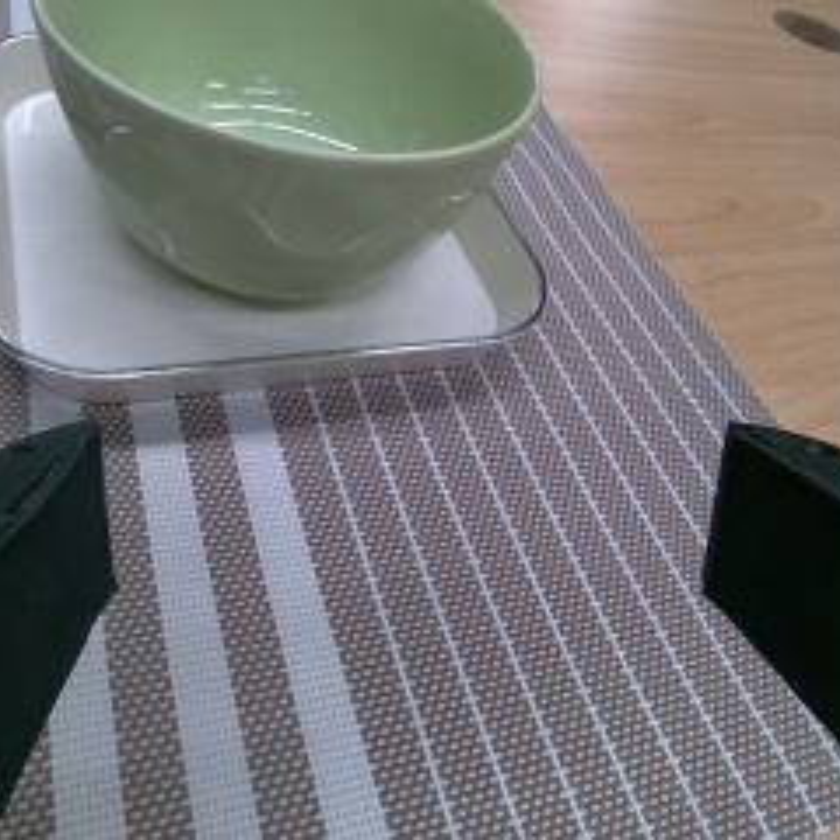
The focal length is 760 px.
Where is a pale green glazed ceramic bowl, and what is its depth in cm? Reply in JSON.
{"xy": [299, 127], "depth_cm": 24.1}
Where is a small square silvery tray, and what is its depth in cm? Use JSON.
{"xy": [124, 334], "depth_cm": 19.8}
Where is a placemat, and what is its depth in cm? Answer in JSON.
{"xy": [411, 652], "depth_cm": 16.0}
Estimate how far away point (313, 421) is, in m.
0.193
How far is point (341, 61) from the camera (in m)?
0.232
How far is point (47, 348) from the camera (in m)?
0.188
